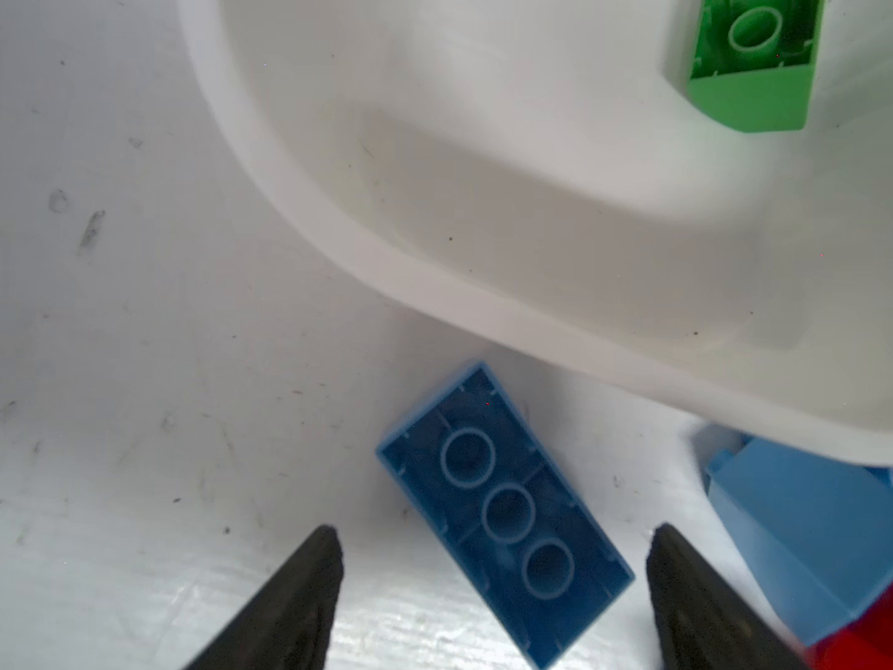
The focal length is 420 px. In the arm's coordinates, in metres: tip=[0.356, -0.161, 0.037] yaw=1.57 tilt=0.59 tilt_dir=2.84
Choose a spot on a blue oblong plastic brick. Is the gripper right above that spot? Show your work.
Blue oblong plastic brick: pixel (467, 460)
Going straight down, the gripper lands at: (482, 534)
Gap right in the image ≈ -0.004 m
Gap up in the image ≈ 0.016 m
Image right, in the arm's axes = (cos(yaw), sin(yaw)) = (cos(1.57), sin(1.57)) = (0.001, 1.000)
Image up, in the arm's axes = (-sin(yaw), cos(yaw)) = (-1.000, 0.001)
Move = gap right × image right + gap up × image up = -0.004 × (0.001, 1.000) + 0.016 × (-1.000, 0.001) = (-0.016, -0.004) m
Goal = tip + move = (0.356, -0.161) + (-0.016, -0.004) = (0.340, -0.165) m
Distance to move = √((-0.016)² + (-0.004)²) = 0.016 m
Lined up (within 0.02 m)? 0.016 < 0.02, so yes
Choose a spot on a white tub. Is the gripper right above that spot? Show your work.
White tub: pixel (828, 286)
Going straight down, the gripper lands at: (482, 534)
Gap right in the image ≈ 0.098 m
Gap up in the image ≈ 0.057 m
Image right, in the arm's axes = (cos(yaw), sin(yaw)) = (cos(1.57), sin(1.57)) = (0.001, 1.000)
Image up, in the arm's axes = (-sin(yaw), cos(yaw)) = (-1.000, 0.001)
Move = gap right × image right + gap up × image up = 0.098 × (0.001, 1.000) + 0.057 × (-1.000, 0.001) = (-0.057, 0.098) m
Goal = tip + move = (0.356, -0.161) + (-0.057, 0.098) = (0.299, -0.063) m
Distance to move = √((-0.057)² + 0.098²) = 0.113 m
Lined up (within 0.02 m)? 0.113 ≥ 0.02, so no
